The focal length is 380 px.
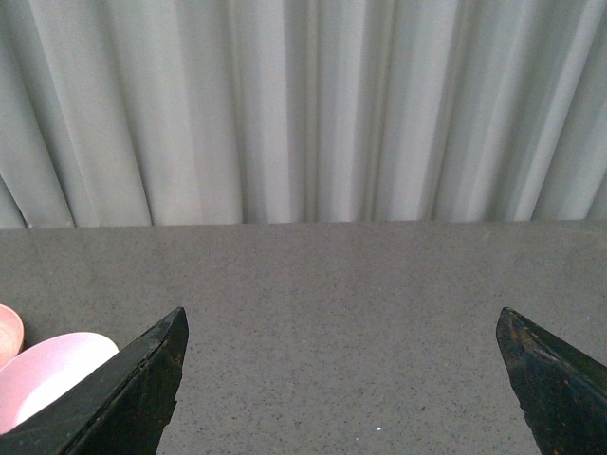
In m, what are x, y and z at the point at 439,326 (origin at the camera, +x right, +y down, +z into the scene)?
(0.177, 0.123, 0.491)

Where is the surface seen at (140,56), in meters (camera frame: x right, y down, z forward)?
(-0.249, -0.268, 0.572)

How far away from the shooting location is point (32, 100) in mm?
606

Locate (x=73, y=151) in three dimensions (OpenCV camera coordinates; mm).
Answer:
(-386, -136, 627)

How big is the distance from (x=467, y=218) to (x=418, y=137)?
0.685 ft

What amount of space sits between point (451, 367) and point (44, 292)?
572mm

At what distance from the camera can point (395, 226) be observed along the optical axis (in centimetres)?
72.6

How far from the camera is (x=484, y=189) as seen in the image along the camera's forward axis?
0.727 meters

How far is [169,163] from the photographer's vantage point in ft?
2.172

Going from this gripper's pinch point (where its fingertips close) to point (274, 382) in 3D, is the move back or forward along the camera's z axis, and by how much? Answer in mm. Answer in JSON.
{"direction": "forward", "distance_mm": 317}

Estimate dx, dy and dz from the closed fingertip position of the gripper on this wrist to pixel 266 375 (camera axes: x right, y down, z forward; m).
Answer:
(-0.049, 0.140, 0.324)

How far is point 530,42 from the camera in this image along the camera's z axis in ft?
1.944

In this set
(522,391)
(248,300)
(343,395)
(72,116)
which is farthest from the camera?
(72,116)

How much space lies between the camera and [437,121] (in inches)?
25.52

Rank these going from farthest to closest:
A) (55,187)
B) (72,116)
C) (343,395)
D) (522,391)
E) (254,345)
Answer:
(55,187) → (72,116) → (254,345) → (343,395) → (522,391)

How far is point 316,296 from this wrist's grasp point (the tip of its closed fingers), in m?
0.448

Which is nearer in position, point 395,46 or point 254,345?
point 254,345

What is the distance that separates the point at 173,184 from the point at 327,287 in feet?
1.128

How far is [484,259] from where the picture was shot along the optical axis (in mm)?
629

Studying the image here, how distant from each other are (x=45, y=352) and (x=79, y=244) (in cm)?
30.1

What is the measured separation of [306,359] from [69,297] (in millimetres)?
361

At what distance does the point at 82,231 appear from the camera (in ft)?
2.300

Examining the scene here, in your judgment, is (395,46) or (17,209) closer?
(395,46)

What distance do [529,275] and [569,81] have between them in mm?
325

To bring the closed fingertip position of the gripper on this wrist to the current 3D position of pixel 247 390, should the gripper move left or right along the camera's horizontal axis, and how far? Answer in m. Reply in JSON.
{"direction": "left", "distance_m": 0.069}

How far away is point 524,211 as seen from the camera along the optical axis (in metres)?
0.750

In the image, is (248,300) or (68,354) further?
(248,300)
